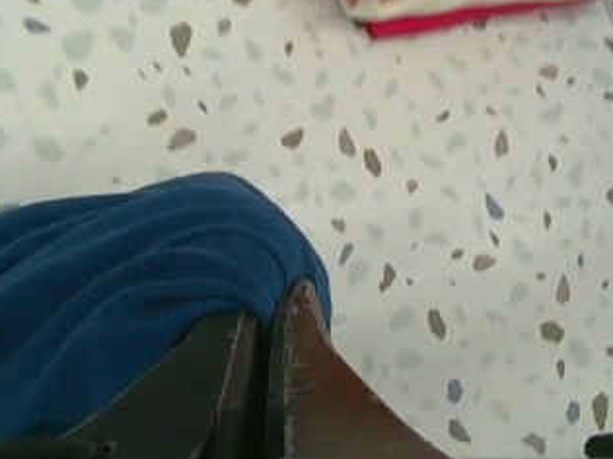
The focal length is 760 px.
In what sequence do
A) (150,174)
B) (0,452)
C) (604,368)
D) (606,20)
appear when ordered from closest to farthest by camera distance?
(0,452) < (150,174) < (604,368) < (606,20)

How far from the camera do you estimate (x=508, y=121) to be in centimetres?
58.9

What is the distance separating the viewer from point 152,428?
0.080 m

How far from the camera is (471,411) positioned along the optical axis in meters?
0.520

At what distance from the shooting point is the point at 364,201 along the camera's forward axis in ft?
1.715

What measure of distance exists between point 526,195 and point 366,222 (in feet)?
0.466

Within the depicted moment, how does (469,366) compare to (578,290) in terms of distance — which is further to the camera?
(578,290)

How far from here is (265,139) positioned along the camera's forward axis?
50.3 cm

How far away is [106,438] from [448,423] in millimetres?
462

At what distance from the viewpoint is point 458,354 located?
1.724 feet

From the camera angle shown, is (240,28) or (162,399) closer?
(162,399)

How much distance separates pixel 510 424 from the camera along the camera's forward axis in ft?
1.737

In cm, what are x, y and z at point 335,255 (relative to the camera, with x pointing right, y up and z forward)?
(1.9, -1.7, 50.5)

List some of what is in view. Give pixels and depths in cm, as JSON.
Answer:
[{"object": "navy blue t-shirt", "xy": [8, 317], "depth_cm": 18.3}]

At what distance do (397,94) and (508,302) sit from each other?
0.171 metres

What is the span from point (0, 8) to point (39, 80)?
0.167 feet

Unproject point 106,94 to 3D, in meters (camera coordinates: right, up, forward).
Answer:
(-0.125, 0.084, 0.467)

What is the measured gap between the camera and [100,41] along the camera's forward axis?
47.2 centimetres
